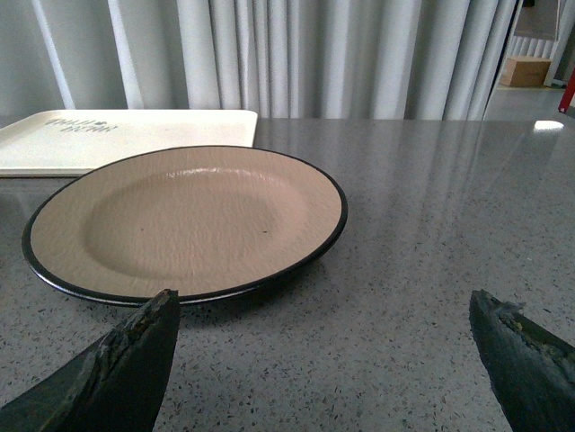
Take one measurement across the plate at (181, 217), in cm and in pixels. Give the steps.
Physical size ≈ 21.0 cm
Edges: (24, 234), (346, 217)
Apparent size = √((346 - 24)² + (234 - 217)²) = 322 px
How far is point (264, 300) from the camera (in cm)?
24.4
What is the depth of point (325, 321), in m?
0.228
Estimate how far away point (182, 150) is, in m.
0.352
